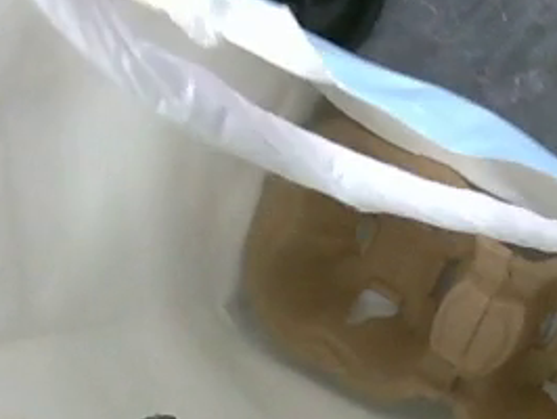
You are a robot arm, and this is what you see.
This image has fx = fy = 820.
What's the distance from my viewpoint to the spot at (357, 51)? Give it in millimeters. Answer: 388 mm
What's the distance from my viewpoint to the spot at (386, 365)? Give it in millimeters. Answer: 331 mm
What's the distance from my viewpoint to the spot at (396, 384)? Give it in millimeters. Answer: 327 mm
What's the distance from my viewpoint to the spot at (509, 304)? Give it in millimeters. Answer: 313 mm
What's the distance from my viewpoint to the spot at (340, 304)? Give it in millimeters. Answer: 348 mm
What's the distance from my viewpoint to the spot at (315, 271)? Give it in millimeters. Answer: 349 mm
